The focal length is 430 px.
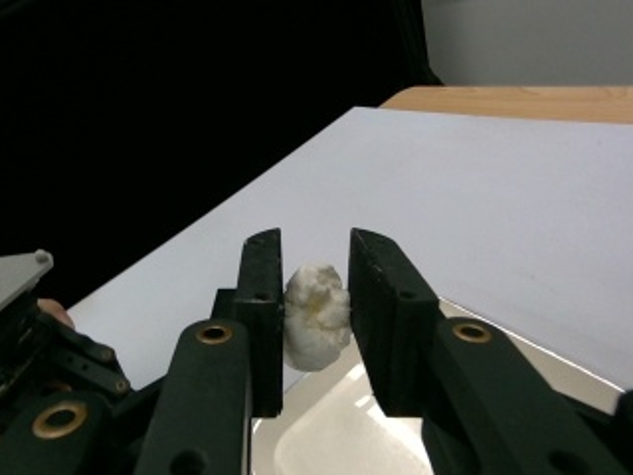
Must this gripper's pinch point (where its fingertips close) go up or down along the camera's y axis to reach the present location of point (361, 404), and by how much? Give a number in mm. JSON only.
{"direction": "down", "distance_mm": 91}

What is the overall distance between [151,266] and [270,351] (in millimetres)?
471

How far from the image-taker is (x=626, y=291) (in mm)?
248

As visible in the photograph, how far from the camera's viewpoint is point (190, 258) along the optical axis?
47.8 centimetres

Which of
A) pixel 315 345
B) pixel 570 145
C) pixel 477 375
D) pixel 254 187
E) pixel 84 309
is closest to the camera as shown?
pixel 477 375

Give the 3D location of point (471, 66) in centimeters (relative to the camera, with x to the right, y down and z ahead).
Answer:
(36.6, -40.8, 105.5)

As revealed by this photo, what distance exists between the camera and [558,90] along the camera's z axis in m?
0.45

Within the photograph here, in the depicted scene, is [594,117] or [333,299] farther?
[594,117]

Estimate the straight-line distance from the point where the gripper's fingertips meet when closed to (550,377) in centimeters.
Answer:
17.0

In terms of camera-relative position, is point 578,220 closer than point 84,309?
Yes

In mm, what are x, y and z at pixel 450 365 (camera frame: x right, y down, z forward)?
(19, 18, 64)

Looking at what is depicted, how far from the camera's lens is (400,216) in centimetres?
38.3

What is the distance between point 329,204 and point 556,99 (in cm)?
24.2

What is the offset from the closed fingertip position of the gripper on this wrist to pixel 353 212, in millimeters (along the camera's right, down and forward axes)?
(36, -30, 307)

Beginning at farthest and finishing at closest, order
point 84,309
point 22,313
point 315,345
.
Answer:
point 84,309 > point 22,313 > point 315,345

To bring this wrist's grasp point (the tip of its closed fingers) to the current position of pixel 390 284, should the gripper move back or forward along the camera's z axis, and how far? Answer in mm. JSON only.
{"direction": "back", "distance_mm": 36}

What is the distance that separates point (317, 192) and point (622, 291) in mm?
294

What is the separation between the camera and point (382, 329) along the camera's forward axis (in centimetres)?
7.8

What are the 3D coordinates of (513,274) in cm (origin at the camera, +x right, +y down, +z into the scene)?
(12.5, 2.3, 28.7)

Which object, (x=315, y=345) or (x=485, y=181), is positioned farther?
(x=485, y=181)

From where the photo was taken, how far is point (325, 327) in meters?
0.09

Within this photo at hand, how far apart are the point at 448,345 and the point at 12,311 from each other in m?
0.22

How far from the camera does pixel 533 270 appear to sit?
0.28m

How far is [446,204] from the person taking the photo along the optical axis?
0.37m

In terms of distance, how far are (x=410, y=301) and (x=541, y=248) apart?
25.8cm

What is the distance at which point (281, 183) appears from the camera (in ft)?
1.75
